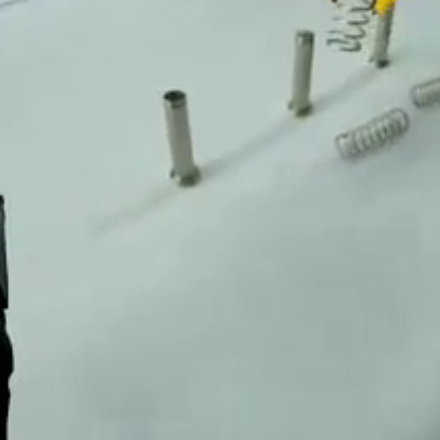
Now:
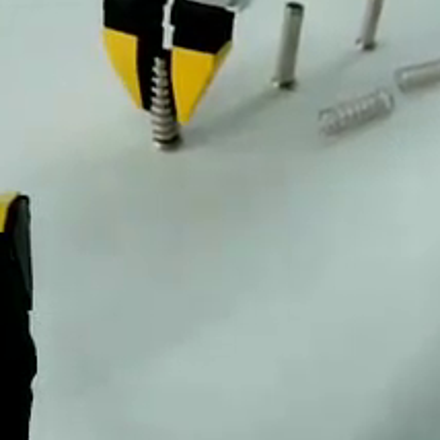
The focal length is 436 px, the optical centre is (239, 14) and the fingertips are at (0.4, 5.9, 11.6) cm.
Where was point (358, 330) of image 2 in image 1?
[380, 348]
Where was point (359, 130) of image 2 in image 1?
[376, 151]
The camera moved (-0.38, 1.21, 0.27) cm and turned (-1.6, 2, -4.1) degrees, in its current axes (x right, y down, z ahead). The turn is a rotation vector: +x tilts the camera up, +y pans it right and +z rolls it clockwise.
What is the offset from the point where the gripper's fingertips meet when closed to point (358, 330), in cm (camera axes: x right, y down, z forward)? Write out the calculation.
Match in image 1: (380, 348)
Lens distortion: too large to triangulate
Estimated depth ≈ 13.8 cm
Right of the camera ≈ 4.8 cm
Down from the camera ≈ 12.8 cm
From the fingertips = (right, down, depth) - fingertips = (4.8, 12.8, 13.8) - (0.4, 5.9, 11.6) = (4.4, 6.9, 2.2) cm
Would closing now pinch that exact spot? no
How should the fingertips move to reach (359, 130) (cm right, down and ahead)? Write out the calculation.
Match in image 1: (376, 151)
Lens distortion: too large to triangulate
Estimated depth ≈ 25.1 cm
Right of the camera ≈ 7.3 cm
Down from the camera ≈ 7.1 cm
From the fingertips = (right, down, depth) - fingertips = (7.3, 7.1, 25.1) - (0.4, 5.9, 11.6) = (6.9, 1.2, 13.5) cm
Would closing now pinch that exact spot? no
